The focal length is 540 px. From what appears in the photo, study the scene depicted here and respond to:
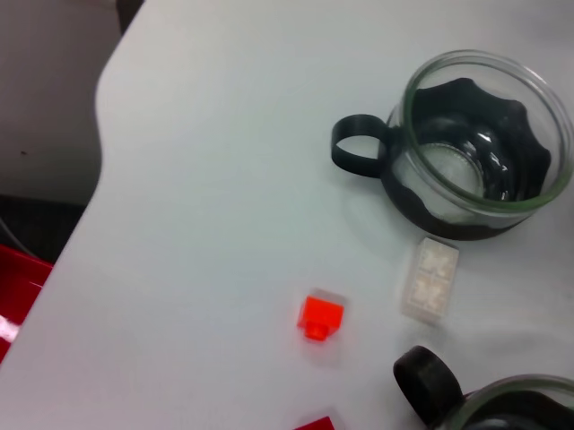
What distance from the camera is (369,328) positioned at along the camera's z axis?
0.757ft

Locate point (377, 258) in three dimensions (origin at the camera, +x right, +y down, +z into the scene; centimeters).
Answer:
(3.8, 1.9, 24.3)

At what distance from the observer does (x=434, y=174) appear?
20.7 cm

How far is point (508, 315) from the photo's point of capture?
241mm

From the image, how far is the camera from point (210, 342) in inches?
8.63

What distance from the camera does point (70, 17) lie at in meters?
0.532

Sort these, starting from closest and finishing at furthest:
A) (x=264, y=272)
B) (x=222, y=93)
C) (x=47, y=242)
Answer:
(x=264, y=272)
(x=222, y=93)
(x=47, y=242)

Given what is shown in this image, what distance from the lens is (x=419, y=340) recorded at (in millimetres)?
232

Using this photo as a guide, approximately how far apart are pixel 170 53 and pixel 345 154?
4.01 inches

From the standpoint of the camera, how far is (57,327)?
0.699 feet

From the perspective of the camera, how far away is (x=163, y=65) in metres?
0.266

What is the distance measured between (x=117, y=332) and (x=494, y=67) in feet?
0.628

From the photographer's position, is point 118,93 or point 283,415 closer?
point 283,415

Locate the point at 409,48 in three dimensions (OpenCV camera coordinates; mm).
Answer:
(62, -90, 293)

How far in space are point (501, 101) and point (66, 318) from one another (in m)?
0.206

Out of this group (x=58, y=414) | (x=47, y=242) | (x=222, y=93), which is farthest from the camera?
(x=47, y=242)

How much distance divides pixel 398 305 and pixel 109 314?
12.0 centimetres

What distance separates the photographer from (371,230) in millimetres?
248

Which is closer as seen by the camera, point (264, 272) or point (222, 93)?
point (264, 272)

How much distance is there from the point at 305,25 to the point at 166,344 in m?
0.178

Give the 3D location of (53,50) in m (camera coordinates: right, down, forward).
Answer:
(-0.252, -0.175, 0.577)

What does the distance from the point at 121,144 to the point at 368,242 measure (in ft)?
0.394

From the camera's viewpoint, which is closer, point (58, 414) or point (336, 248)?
point (58, 414)
